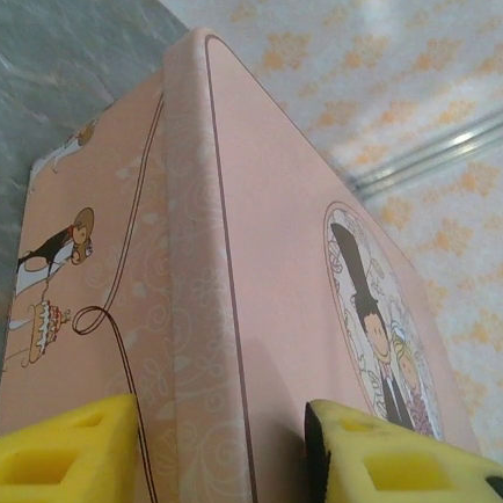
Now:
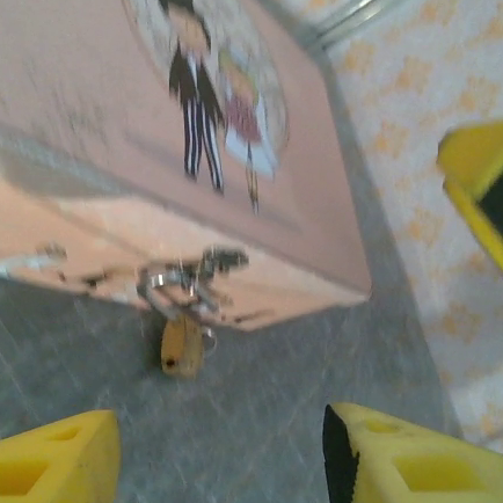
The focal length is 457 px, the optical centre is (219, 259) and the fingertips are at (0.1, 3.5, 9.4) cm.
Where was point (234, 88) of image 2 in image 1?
[409, 381]
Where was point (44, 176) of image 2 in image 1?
out of view
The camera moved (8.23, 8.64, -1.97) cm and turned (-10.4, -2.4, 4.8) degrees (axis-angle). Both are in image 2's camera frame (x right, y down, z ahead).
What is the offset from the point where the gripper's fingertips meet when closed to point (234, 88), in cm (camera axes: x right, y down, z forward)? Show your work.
In image 1: (409, 381)
Lens distortion: small
Corrected for the turn = (409, 381) rotated by (10.4, 2.4, -4.8) degrees = (432, 280)
Shift in x = 432 - 234 = 198 px
Pixels from centre = 432 - 219 = 213 px
Depth = (focal length · move right - pixels from centre · move ahead) / shift = (457 · 8.23 - 213 · (-1.97)) / 198 = (3761.11 - (-419.61)) / 198 = 4180.72 / 198 = 21.1 cm
Right of the camera = (x - centre x) · depth / focal length = (234 - 219) · 21.1 / 457 = 0.7 cm
Down from the camera = (y - centre y) · depth / focal length = (88 - 259) · 21.1 / 457 = -7.9 cm
From the fingertips = (right, down, depth) - fingertips = (0.7, -7.9, 21.1) - (0.1, 3.5, 9.4) = (0.6, -11.4, 11.7) cm
Between the fingers? no
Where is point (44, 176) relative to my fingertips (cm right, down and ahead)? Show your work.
In image 1: out of view, so can't triangulate
Depth ≈ 12.2 cm
Right of the camera = (x - centre x) · depth / focal length = (44 - 219) · 12.2 / 457 = -4.7 cm
Down from the camera = (y - centre y) · depth / focal length = (176 - 259) · 12.2 / 457 = -2.2 cm
From the fingertips = (right, down, depth) - fingertips = (-4.7, -2.2, 12.2) - (0.1, 3.5, 9.4) = (-4.8, -5.7, 2.8) cm
Between the fingers? no
